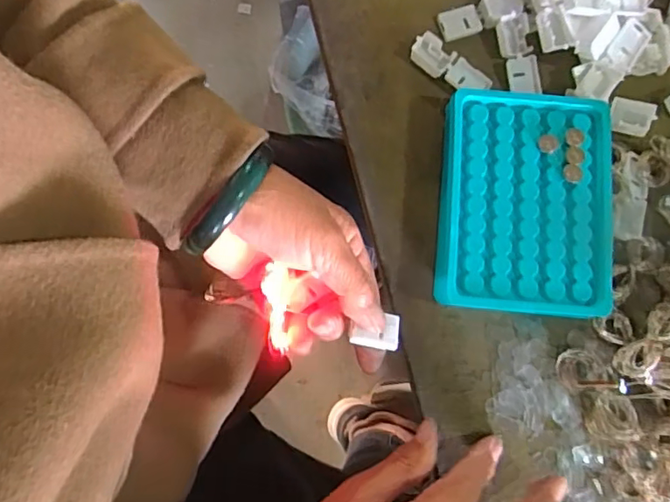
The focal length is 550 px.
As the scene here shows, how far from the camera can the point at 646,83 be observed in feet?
1.18

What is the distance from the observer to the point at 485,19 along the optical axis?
0.36m

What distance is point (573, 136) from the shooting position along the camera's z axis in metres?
0.32

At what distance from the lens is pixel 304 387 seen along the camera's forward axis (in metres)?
1.01

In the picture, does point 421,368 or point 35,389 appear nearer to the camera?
point 35,389

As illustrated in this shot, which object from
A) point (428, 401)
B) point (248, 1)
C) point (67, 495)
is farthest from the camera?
point (248, 1)

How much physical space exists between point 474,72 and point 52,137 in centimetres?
25.7

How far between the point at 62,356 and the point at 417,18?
298 millimetres

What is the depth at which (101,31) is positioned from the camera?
26.1 centimetres

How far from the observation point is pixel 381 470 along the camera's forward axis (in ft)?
0.98

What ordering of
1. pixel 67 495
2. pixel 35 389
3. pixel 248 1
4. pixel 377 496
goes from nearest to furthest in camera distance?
pixel 35 389
pixel 67 495
pixel 377 496
pixel 248 1

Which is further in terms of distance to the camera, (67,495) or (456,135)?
(456,135)

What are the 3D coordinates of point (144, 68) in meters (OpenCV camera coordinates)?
(-0.091, -0.088, 0.263)

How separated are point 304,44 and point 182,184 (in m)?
0.71

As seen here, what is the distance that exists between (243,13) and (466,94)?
36.03 inches

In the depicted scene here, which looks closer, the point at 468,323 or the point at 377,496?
the point at 377,496

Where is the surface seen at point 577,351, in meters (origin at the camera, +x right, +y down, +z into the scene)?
(0.142, 0.059, 0.321)

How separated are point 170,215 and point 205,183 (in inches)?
1.13

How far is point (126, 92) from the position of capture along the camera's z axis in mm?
254

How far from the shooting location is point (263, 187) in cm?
26.9

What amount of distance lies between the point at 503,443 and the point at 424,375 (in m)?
0.06

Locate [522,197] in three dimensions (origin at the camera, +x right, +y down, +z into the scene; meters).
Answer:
(0.110, -0.031, 0.320)

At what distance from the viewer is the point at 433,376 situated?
0.33 meters
